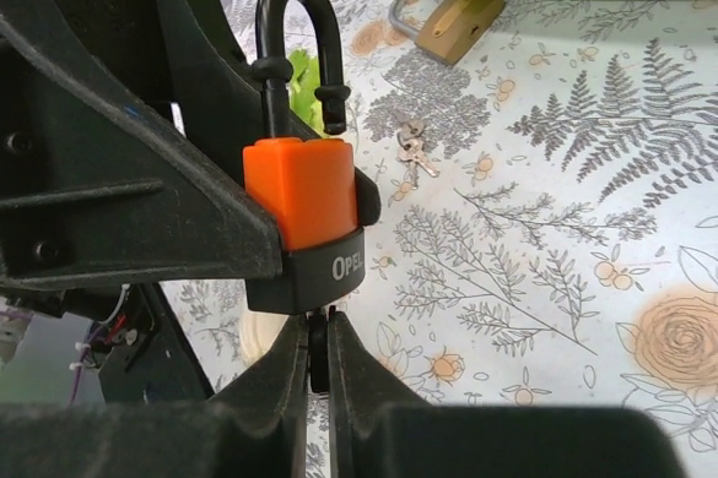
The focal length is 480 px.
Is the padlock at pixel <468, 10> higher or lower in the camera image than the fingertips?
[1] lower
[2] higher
2
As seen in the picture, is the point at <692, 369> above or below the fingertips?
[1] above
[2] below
2
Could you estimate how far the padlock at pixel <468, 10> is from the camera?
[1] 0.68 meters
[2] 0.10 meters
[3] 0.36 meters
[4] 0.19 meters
3
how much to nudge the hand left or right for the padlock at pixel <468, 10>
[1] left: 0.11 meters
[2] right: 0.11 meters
2
